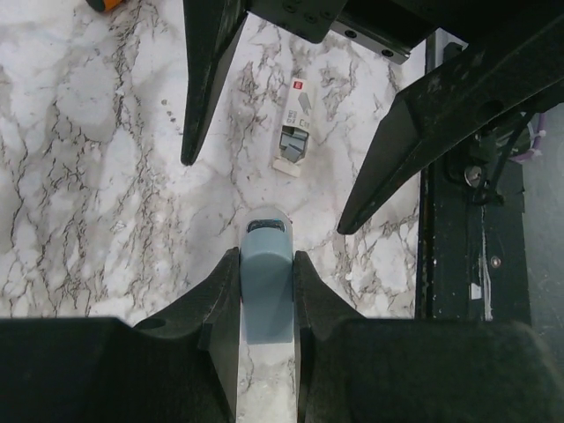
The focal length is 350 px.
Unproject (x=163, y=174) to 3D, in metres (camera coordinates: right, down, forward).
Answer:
(-0.104, -0.036, 0.295)

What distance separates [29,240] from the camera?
252mm

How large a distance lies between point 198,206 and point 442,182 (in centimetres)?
26.7

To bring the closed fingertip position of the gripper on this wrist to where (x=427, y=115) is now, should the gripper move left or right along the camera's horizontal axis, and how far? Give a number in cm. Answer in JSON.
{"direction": "right", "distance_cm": 6.2}

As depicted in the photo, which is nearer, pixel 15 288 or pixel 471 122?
pixel 471 122

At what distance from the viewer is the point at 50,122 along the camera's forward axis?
10.97 inches

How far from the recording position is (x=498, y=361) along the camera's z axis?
0.102ft

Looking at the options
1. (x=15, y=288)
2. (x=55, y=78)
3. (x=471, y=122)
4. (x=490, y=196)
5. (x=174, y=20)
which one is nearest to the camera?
(x=471, y=122)

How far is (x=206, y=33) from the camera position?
11.5cm

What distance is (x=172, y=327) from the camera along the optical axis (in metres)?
0.07

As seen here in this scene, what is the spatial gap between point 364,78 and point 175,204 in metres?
0.26

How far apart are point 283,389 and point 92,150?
0.821 feet

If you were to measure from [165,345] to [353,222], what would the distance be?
12.8cm

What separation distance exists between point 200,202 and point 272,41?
7.82 inches

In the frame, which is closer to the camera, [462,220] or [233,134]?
[233,134]

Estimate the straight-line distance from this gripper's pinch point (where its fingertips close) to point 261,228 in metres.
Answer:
0.02

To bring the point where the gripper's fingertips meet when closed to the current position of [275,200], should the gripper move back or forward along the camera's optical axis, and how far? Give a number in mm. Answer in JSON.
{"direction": "forward", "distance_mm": 170}

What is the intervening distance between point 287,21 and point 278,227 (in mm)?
94

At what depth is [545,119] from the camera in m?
0.46

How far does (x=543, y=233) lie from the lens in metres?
0.41

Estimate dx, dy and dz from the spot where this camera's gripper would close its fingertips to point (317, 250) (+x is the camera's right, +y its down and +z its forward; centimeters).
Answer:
(3.7, 1.3, 16.9)

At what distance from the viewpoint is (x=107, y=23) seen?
318 millimetres

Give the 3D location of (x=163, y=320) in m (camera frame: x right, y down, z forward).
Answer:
(-0.027, 0.023, 0.076)

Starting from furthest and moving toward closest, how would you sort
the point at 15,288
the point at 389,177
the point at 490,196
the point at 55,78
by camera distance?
1. the point at 490,196
2. the point at 55,78
3. the point at 15,288
4. the point at 389,177

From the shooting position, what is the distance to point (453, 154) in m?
0.39

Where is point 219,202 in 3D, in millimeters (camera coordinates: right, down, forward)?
(-57, -12, 303)
